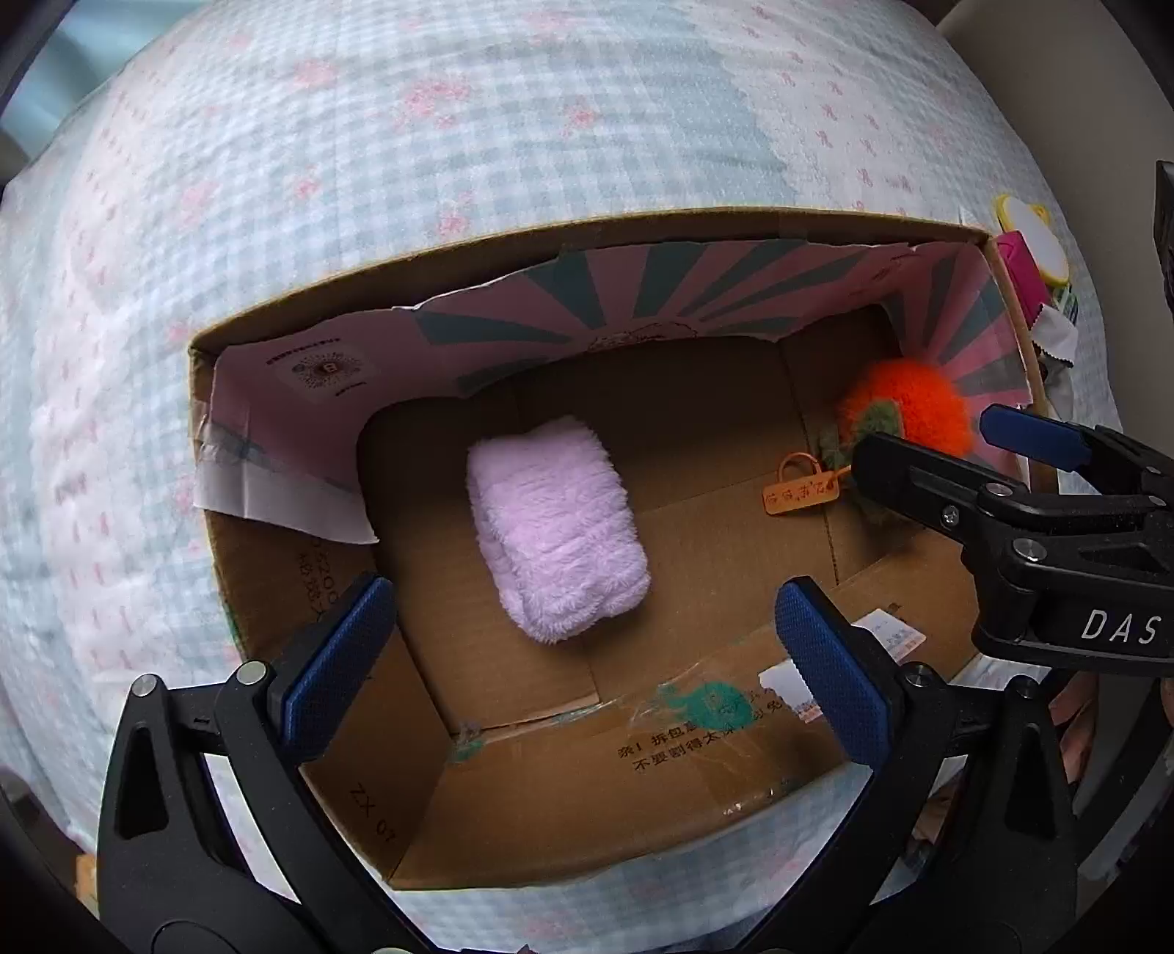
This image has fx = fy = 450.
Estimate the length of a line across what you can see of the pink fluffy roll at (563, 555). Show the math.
Physical size ≈ 7.1 cm
Edges: (527, 433), (586, 630)
Apparent size = √((586 − 527)² + (630 − 433)²) = 206 px
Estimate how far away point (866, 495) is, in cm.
10.8
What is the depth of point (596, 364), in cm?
19.4
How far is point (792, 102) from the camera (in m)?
0.229
